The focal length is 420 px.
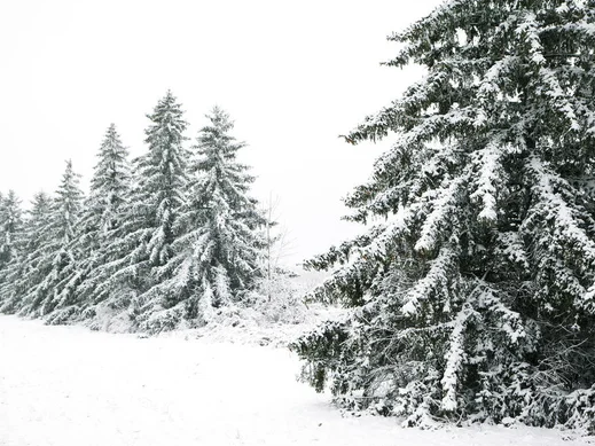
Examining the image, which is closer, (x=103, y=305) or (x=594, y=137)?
(x=594, y=137)

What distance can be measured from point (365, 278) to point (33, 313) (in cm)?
3391

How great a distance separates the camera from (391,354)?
9024 mm

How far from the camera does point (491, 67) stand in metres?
8.48

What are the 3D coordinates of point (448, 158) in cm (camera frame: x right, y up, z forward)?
(297, 126, 825)

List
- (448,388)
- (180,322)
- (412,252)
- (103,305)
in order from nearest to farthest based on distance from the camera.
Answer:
1. (448,388)
2. (412,252)
3. (180,322)
4. (103,305)

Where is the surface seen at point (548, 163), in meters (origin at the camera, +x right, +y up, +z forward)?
(4.61, 1.09, 7.72)

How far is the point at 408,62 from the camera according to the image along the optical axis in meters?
9.67

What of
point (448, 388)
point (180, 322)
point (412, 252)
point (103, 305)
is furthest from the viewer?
point (103, 305)

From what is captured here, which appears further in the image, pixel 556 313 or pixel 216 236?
pixel 216 236

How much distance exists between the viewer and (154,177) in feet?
83.8

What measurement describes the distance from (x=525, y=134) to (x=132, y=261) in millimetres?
22629

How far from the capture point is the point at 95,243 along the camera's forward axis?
30.6 meters

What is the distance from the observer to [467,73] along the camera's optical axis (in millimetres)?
8656

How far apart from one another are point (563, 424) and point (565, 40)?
7026 mm

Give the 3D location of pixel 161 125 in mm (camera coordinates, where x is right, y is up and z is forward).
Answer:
(-8568, 6118, 26444)

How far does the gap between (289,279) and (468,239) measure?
57.9 feet

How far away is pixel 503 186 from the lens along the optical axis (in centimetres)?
725

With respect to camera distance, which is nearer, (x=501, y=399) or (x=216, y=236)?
(x=501, y=399)

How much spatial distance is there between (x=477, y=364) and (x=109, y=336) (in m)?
20.5

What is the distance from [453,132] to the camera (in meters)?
8.53

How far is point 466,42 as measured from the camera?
9415 millimetres

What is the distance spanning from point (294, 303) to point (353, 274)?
1591 centimetres
